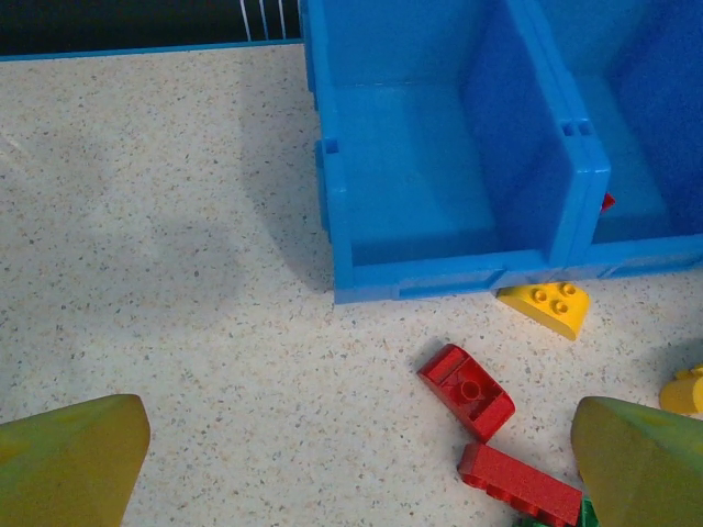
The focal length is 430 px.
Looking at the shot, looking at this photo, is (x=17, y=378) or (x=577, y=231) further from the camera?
(x=17, y=378)

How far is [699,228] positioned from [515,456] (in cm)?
23.5

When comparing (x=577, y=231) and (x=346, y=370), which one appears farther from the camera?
(x=346, y=370)

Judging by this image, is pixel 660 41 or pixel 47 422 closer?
pixel 47 422

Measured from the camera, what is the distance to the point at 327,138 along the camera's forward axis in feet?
0.809

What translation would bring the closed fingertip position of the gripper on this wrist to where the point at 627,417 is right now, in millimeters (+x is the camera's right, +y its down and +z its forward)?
(49, -6, -16)

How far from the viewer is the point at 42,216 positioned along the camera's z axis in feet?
1.131

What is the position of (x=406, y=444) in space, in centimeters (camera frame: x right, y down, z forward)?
(3.7, 12.1, 28.4)

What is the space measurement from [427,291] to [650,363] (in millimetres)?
176

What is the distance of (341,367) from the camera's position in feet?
0.996

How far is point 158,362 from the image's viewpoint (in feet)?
0.986

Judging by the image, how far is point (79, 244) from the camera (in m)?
0.336

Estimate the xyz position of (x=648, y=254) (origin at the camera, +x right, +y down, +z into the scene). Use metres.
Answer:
(0.202, -0.006, 0.287)

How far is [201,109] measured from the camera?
39.5 centimetres

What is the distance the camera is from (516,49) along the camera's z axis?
29.5 cm

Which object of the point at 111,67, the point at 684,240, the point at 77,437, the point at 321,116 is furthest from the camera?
the point at 111,67

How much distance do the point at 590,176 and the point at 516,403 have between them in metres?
0.159

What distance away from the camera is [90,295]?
0.319 m

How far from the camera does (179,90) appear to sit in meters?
0.403

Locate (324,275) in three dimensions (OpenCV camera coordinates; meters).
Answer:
(-0.021, 0.009, 0.332)

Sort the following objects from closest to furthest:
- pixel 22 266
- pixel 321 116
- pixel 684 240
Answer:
pixel 321 116 → pixel 684 240 → pixel 22 266

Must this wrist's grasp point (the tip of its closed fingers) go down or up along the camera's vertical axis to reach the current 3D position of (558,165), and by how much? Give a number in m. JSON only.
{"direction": "up", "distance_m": 0.094}

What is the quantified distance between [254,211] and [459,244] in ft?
0.556

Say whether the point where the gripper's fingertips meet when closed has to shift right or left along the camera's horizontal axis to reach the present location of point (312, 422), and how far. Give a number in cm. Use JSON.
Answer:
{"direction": "left", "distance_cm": 2.8}

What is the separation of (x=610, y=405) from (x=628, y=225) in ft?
1.095

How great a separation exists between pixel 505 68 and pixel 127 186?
316 mm

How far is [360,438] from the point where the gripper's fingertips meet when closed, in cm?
20.9
